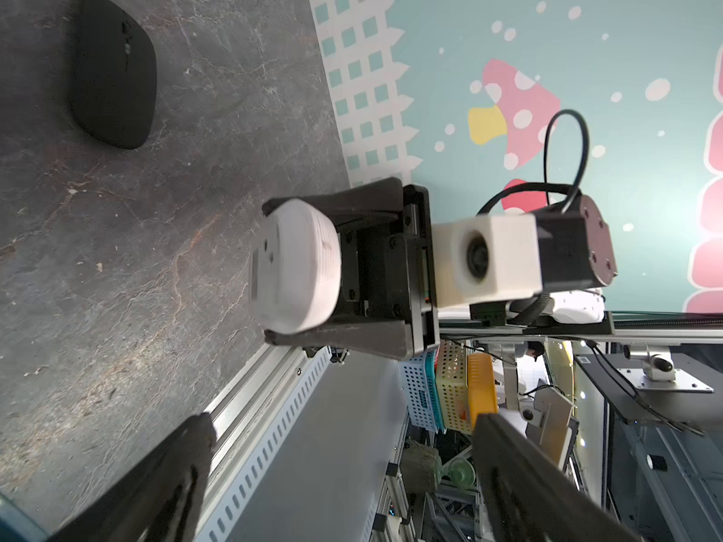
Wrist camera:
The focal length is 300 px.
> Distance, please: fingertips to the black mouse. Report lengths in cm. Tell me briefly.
Distance from the claw tips to the black mouse is estimated at 28.3 cm.
